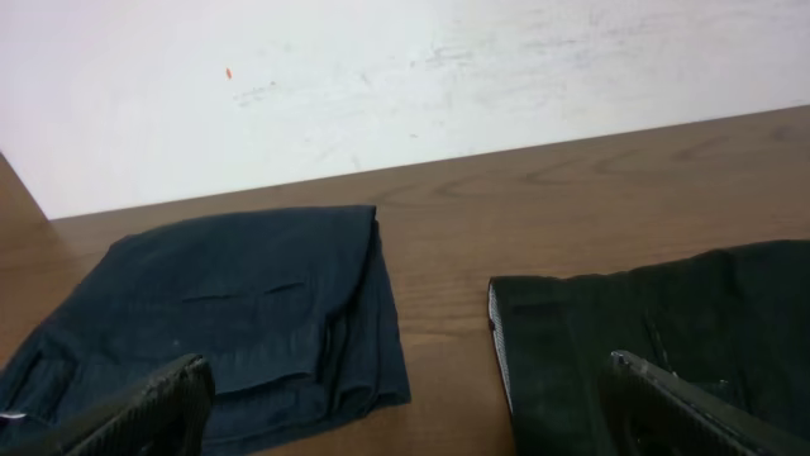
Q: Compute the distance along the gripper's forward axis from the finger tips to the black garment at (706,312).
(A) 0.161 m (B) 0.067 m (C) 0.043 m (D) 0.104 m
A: A
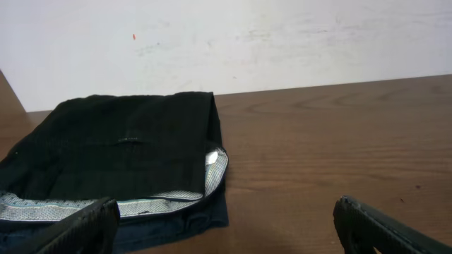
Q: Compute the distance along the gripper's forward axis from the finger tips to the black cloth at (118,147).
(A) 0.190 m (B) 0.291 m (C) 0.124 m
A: A
